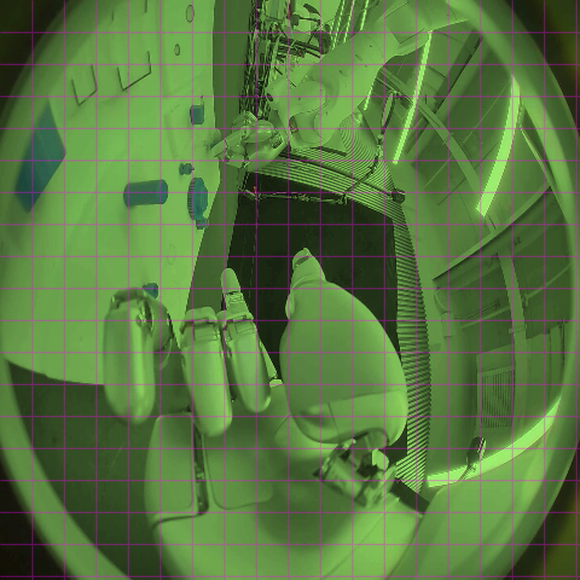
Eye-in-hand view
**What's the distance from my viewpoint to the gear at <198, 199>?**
23.7 centimetres

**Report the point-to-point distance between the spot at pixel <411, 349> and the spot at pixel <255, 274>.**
142.4 centimetres

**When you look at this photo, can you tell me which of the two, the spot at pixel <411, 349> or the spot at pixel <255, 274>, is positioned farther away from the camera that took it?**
the spot at pixel <411, 349>

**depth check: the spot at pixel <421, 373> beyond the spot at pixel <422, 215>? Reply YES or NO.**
NO

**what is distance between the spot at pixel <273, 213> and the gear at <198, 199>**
83.8 centimetres

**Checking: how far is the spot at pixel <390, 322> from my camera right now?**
108.3 centimetres

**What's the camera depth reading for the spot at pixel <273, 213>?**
102.3 centimetres

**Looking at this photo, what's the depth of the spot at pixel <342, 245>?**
110.2 centimetres

